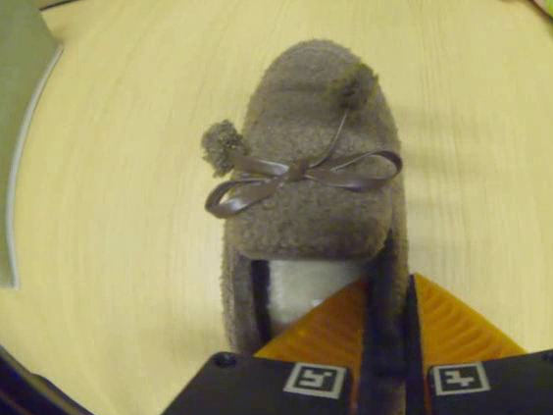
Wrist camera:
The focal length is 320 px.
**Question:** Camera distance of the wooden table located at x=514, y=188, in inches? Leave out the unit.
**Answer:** 7.0

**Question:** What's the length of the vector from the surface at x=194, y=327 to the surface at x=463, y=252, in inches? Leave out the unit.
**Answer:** 6.6

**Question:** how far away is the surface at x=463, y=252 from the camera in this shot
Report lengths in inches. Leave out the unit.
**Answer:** 6.6

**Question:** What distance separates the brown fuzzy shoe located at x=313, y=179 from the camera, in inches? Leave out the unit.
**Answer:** 4.5

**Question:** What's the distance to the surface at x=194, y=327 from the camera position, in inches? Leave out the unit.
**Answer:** 6.5

